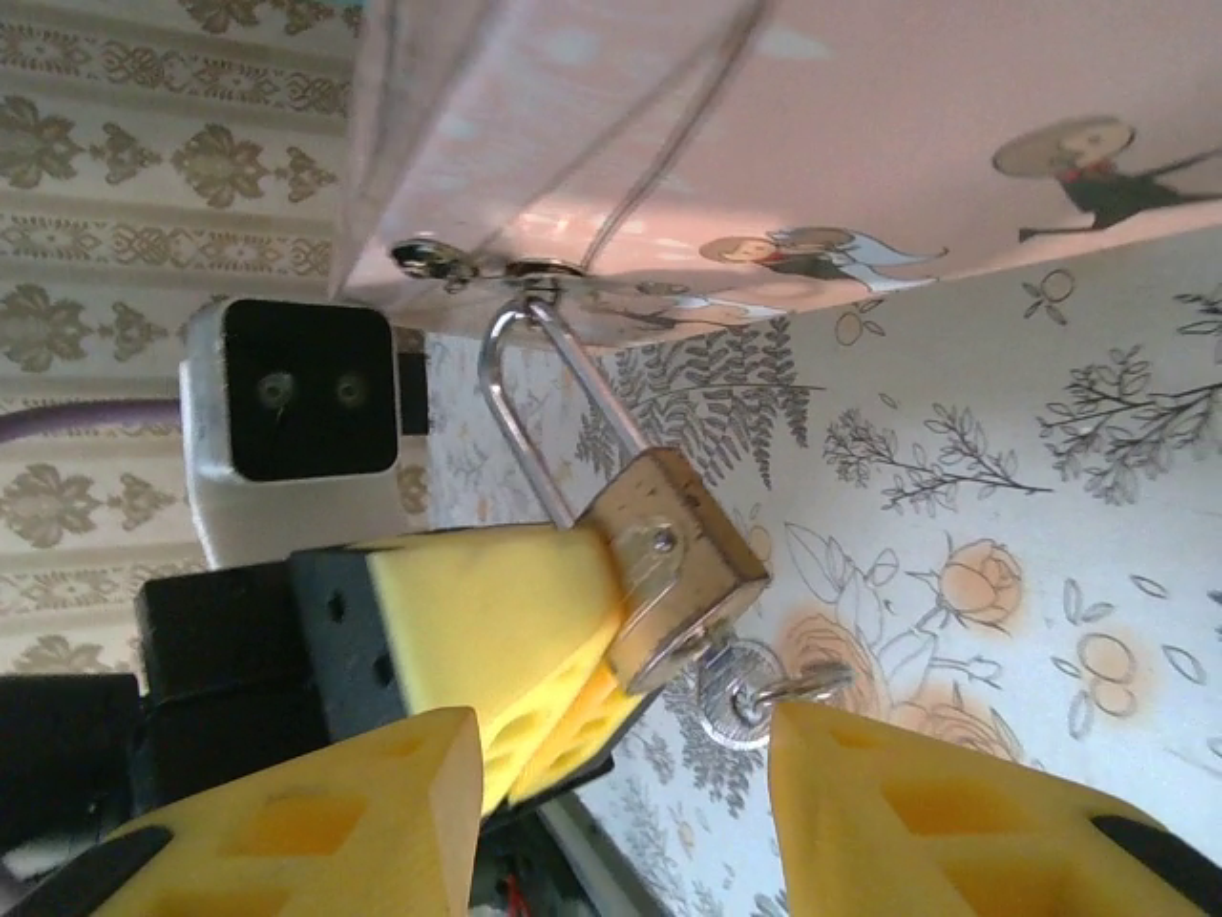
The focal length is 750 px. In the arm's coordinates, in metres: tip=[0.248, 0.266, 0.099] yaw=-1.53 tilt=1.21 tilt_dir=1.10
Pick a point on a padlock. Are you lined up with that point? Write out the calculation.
Padlock: at (694, 574)
Going straight down, the gripper lands at: (1080, 662)
Offset right in the image ≈ -0.004 m
Offset up in the image ≈ 0.020 m
Image right, in the arm's axes = (cos(yaw), sin(yaw)) = (cos(-1.53), sin(-1.53)) = (0.041, -0.999)
Image up, in the arm's axes = (-sin(yaw), cos(yaw)) = (0.999, 0.041)
Move = offset right · image right + offset up · image up = -0.004 · (0.041, -0.999) + 0.020 · (0.999, 0.041) = (0.020, 0.005) m
Target = tip + move = (0.248, 0.266) + (0.020, 0.005) = (0.268, 0.271) m
Length of the move = √(0.020² + 0.005²) = 0.021 m
Lined up (within 0.02 m)? 0.021 ≥ 0.02, so no
